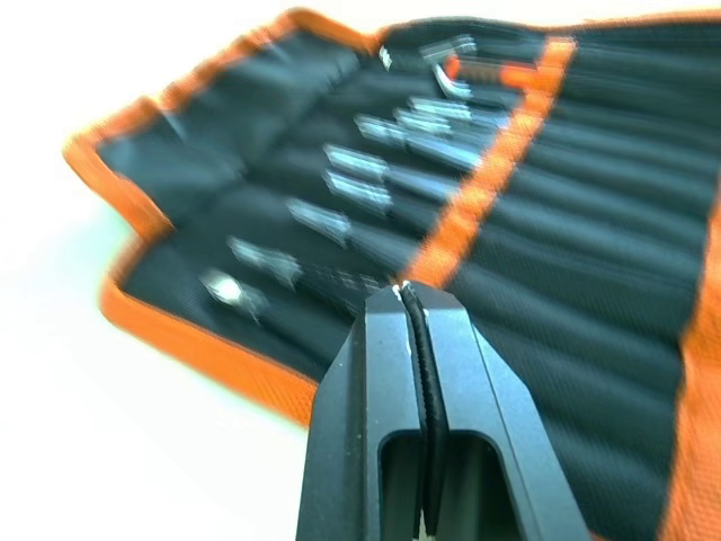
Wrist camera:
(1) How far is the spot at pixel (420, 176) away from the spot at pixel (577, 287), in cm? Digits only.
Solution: 6.5
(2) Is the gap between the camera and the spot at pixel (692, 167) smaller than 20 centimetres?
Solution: Yep
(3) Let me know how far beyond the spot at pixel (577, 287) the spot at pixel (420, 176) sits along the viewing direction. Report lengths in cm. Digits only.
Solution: 3.8
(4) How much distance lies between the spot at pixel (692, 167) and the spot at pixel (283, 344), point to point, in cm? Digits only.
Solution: 13.9
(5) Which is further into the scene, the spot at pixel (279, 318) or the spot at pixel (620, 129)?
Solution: spot at pixel (620, 129)
